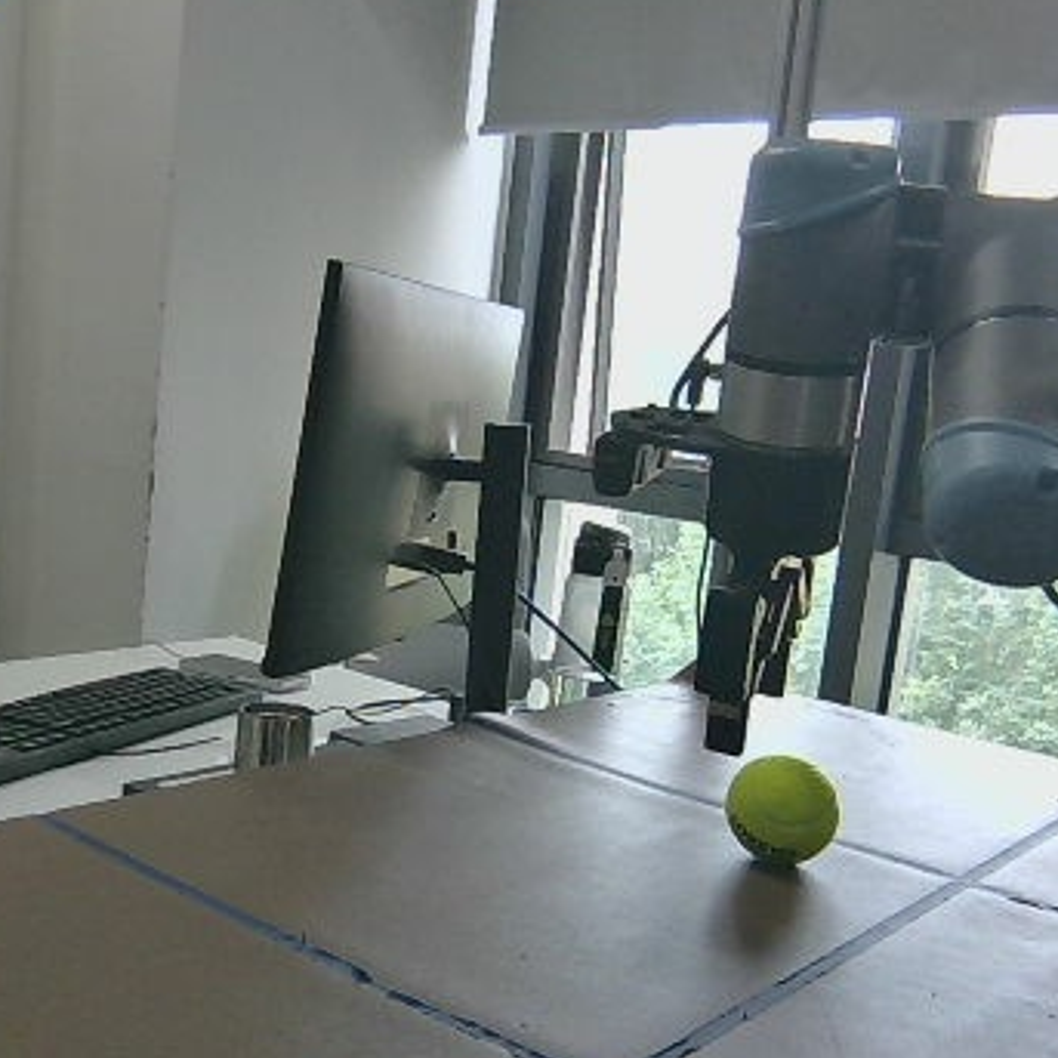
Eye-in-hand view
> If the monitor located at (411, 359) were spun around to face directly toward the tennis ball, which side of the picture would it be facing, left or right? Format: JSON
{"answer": "right"}
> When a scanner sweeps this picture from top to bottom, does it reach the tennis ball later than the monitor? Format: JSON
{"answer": "yes"}
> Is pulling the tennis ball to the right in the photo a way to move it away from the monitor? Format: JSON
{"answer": "yes"}
